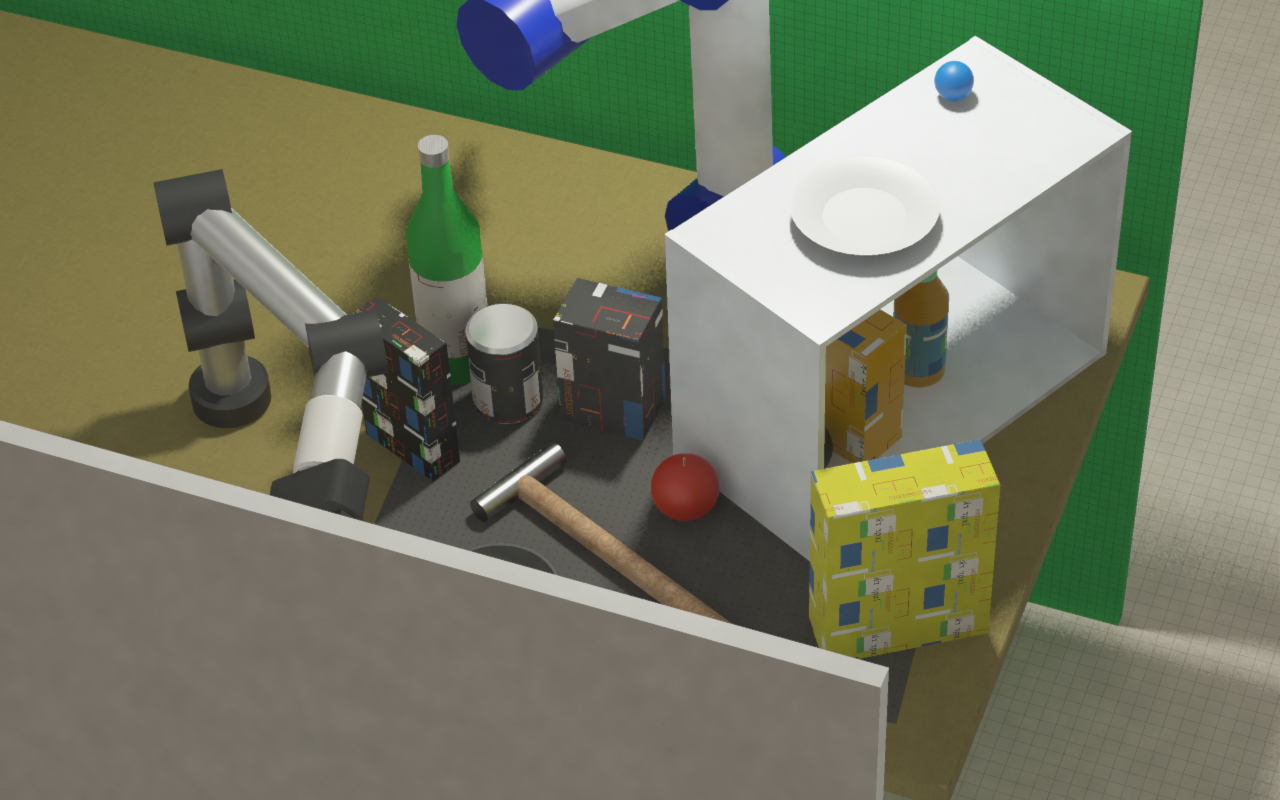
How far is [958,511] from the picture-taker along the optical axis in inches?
103.90

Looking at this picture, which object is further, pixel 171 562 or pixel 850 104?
pixel 850 104

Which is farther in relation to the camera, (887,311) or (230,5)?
(230,5)

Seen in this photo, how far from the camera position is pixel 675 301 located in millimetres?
2789

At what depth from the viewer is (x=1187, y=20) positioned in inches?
114.65

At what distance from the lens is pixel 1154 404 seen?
385.4 cm

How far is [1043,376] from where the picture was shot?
300.8 cm

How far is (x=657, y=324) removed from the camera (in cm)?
292.0

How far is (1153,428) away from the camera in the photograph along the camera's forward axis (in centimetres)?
382.3

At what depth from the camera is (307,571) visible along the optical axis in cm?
231.1

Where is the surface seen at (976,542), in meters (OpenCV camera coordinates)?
(0.314, 0.133, 2.676)

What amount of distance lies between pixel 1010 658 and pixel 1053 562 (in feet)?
0.428

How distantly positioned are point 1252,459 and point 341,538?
1839mm

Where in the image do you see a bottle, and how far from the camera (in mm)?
[445,257], 2910 mm

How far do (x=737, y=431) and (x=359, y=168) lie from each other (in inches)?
27.24

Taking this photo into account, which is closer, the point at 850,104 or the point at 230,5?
the point at 850,104

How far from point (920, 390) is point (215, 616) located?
2.951 feet

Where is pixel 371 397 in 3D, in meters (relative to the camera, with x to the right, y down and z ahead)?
(-0.275, -0.003, 2.936)
